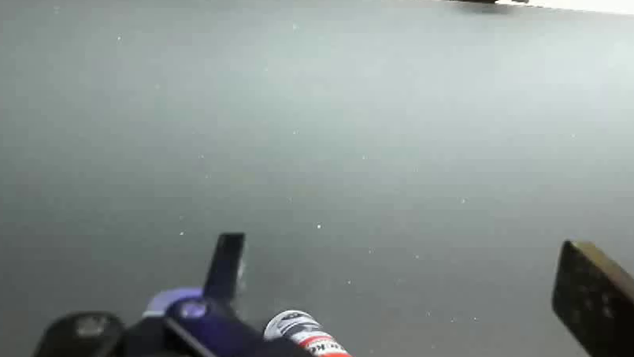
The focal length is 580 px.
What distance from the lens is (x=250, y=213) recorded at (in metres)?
0.503

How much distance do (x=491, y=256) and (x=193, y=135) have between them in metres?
0.307

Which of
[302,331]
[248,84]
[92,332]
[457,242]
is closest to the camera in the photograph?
[92,332]

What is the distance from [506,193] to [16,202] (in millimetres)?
441

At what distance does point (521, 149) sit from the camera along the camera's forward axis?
0.575m

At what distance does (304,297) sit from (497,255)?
197mm

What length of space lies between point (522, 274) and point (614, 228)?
4.56 inches

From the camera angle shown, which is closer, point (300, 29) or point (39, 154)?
point (39, 154)

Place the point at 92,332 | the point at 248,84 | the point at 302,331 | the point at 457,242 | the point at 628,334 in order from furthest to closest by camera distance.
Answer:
the point at 457,242
the point at 248,84
the point at 302,331
the point at 628,334
the point at 92,332

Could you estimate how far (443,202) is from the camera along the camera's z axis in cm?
55.3

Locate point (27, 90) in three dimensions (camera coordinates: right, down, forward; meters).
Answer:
(-0.231, -0.070, 0.454)

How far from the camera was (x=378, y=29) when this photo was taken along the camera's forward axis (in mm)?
533

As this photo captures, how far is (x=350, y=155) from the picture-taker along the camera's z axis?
20.75 inches

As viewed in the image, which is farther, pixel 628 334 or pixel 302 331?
pixel 302 331

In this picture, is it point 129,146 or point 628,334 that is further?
point 129,146

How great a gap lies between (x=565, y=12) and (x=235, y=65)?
1.101 ft

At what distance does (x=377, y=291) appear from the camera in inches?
21.14

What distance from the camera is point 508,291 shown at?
1.886 ft

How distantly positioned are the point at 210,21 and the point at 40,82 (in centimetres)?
14.7

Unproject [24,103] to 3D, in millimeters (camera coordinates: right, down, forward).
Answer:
(-233, -59, 453)

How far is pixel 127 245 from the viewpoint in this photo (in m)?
0.476

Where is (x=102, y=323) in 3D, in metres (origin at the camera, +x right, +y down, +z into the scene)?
(-0.040, 0.027, 0.106)

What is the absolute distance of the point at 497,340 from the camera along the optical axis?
22.57 inches
